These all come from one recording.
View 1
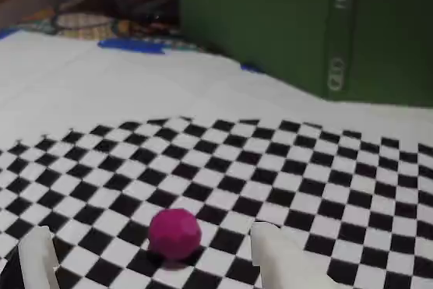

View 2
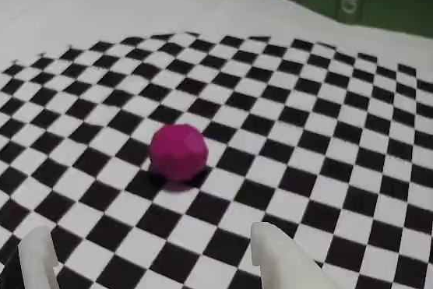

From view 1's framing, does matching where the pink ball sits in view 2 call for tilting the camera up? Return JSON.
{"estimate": "no"}
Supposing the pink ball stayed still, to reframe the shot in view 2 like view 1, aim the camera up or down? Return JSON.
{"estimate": "up"}
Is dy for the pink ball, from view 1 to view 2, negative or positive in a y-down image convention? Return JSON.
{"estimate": "negative"}
